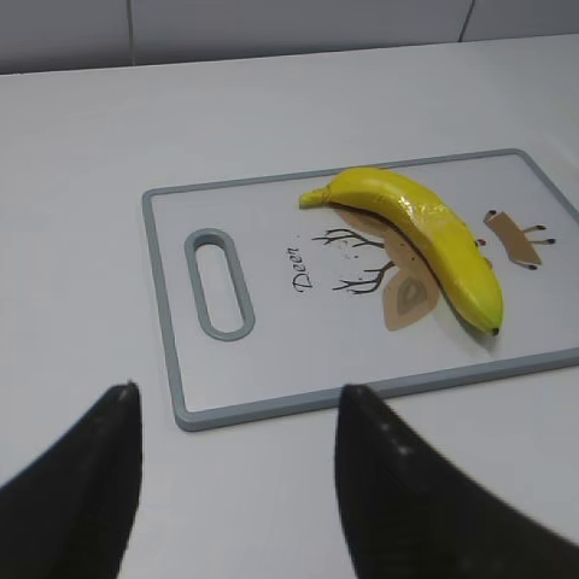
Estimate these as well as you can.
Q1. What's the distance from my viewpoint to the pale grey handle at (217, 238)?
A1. 49 centimeters

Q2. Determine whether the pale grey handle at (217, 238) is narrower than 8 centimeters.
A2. Yes

